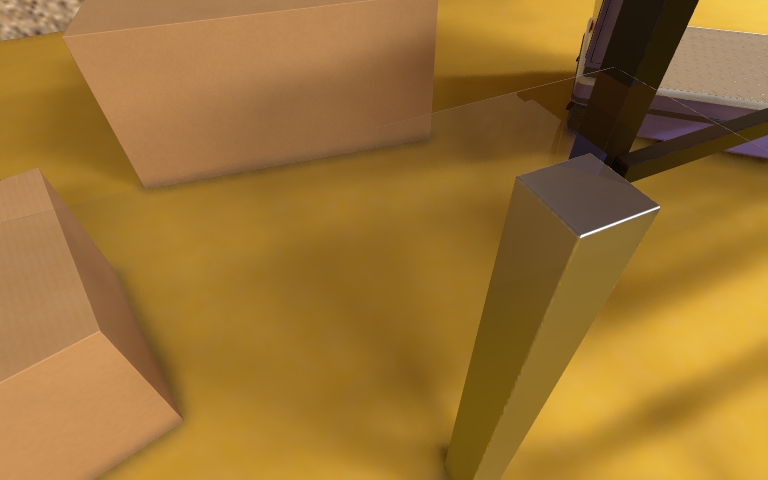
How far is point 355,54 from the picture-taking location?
3.639 ft

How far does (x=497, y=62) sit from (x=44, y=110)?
169.2 cm

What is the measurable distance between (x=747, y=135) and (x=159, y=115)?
124.7 cm

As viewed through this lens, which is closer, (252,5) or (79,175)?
(252,5)

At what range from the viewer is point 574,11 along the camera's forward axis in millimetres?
2077

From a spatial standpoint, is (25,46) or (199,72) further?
(25,46)

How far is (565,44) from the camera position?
5.975 ft

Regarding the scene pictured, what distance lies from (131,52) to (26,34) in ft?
5.273

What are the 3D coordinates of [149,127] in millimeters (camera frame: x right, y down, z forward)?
(-597, -287, 1101)

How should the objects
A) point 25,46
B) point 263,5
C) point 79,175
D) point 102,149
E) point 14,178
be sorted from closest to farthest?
point 14,178 → point 263,5 → point 79,175 → point 102,149 → point 25,46

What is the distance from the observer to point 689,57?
4.227ft

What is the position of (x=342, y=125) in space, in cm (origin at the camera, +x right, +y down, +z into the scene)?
(-11.9, -33.0, 124.4)

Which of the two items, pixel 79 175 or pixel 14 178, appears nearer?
pixel 14 178

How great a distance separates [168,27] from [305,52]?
30.5cm

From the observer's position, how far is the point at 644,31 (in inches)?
21.34

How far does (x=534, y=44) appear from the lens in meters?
1.829

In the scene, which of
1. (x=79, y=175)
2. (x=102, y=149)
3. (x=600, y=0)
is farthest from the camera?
(x=102, y=149)

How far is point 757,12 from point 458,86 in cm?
160.3

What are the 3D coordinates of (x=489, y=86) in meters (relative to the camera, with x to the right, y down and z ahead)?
(0.387, -0.564, 1.586)

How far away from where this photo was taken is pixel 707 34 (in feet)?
4.588

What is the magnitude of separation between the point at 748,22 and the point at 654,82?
1985mm

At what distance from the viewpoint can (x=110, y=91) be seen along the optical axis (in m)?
1.017

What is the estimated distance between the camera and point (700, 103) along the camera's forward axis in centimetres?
114.6
